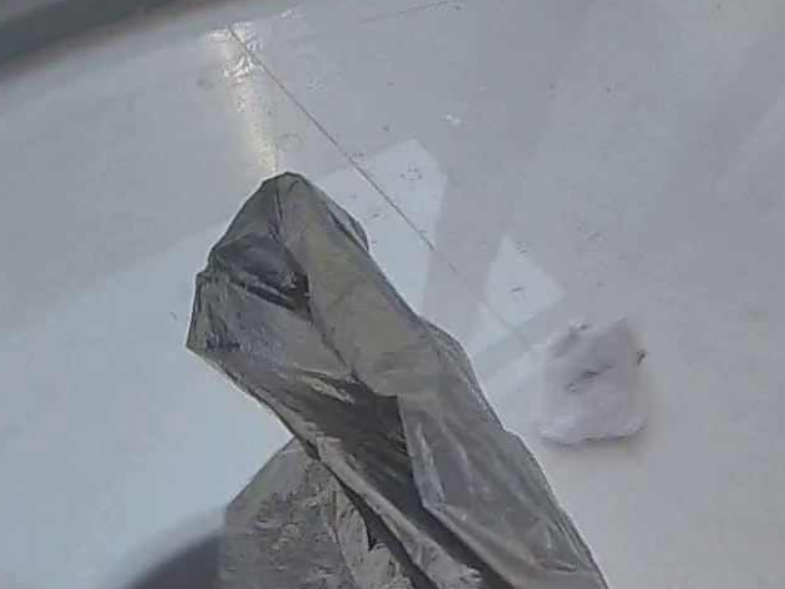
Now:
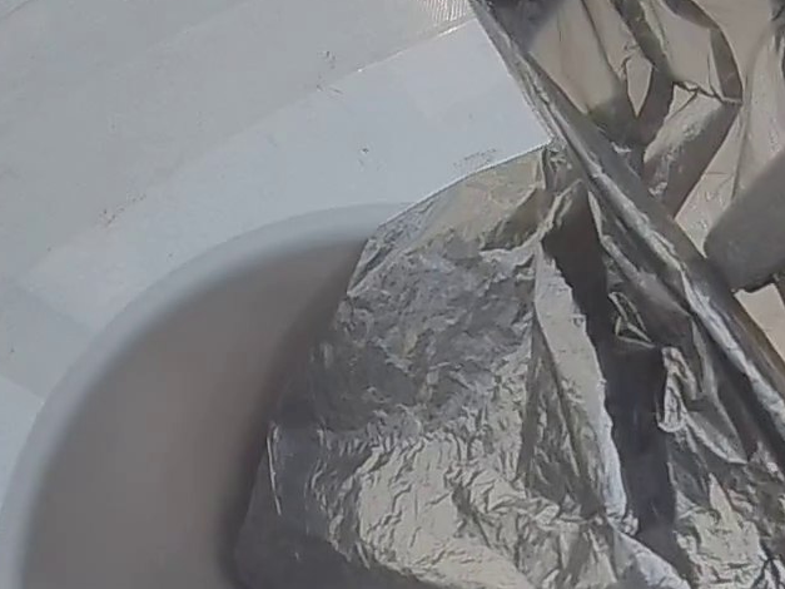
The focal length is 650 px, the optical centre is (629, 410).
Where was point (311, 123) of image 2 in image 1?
[170, 351]
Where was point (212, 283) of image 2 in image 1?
[152, 566]
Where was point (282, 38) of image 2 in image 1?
[137, 266]
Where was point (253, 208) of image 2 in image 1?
[123, 437]
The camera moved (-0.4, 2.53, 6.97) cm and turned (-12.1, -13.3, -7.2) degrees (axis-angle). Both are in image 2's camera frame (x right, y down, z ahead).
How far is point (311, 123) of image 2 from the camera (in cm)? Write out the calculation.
Same point in image 1: (170, 351)
Lens distortion: too large to triangulate
Depth ≈ 42.3 cm
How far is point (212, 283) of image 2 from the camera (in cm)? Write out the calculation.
Same point in image 1: (152, 566)
Lens distortion: too large to triangulate
Depth ≈ 15.5 cm
